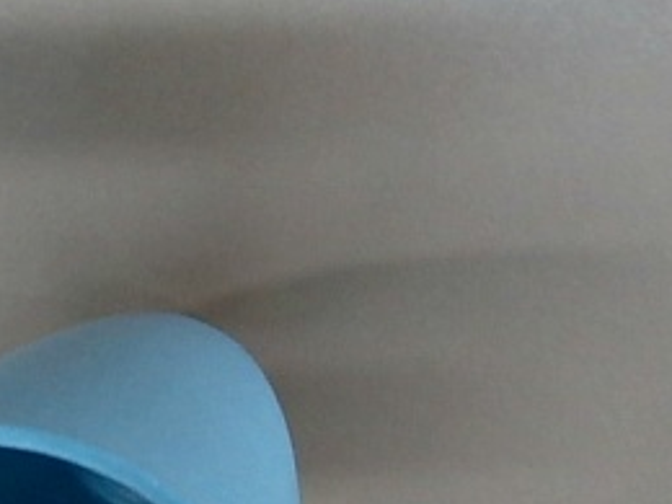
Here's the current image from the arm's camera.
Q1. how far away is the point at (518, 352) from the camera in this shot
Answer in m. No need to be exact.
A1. 0.24

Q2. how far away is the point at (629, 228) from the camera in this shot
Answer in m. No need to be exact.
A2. 0.24

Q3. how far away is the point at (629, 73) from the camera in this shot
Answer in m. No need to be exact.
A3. 0.23

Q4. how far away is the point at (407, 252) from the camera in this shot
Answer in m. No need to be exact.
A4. 0.24

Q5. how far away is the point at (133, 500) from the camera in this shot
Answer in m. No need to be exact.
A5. 0.23

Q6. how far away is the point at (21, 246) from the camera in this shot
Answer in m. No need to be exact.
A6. 0.24

